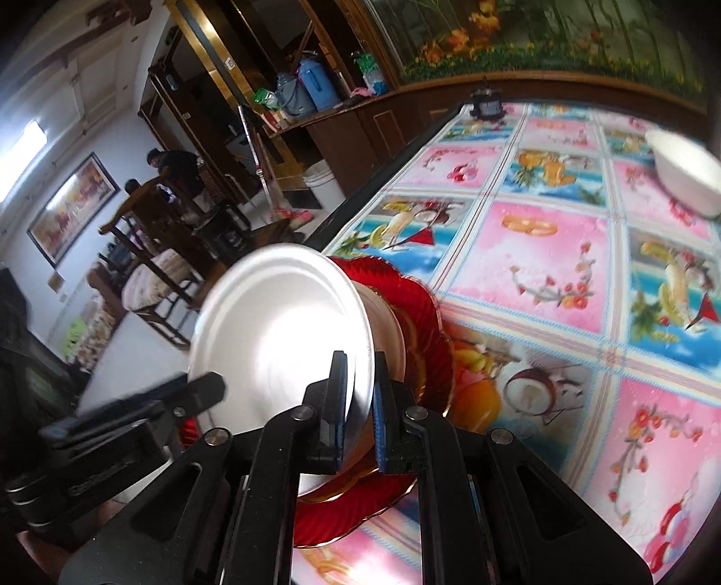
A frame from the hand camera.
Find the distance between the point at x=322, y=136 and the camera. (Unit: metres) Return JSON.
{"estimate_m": 1.445}
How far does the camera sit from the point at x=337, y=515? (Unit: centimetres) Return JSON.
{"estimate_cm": 9.5}
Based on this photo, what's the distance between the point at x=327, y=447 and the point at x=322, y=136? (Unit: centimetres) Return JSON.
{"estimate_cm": 169.8}
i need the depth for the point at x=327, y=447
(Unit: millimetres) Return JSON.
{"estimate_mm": 69}
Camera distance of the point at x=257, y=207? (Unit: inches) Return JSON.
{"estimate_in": 110.0}
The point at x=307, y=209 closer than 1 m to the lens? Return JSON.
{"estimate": false}
